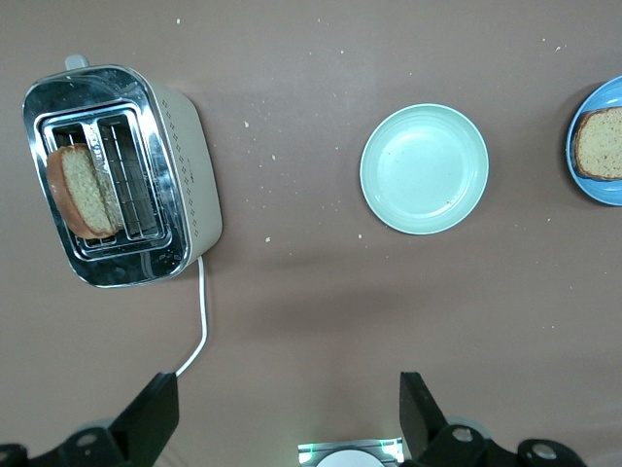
To align with the gripper, the toaster seen at (141, 130) must be shifted in the image frame to the right.
Decreasing the gripper's distance from the slice seen at (83, 192) requires a lateral move to the left.
best vertical move in the frame to get away from the slice seen at (83, 192): down
